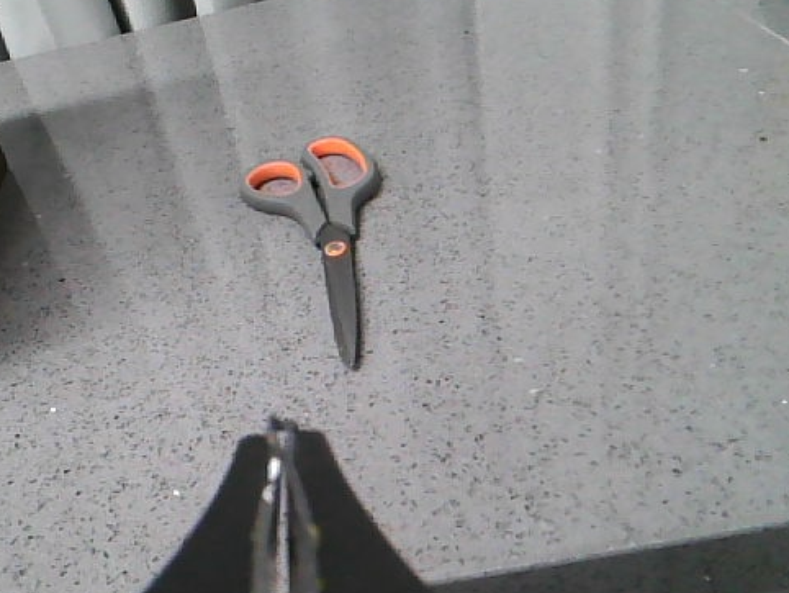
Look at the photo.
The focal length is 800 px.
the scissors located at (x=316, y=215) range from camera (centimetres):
42.8
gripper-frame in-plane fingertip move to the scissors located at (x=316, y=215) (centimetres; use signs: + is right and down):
(2.2, 5.0)
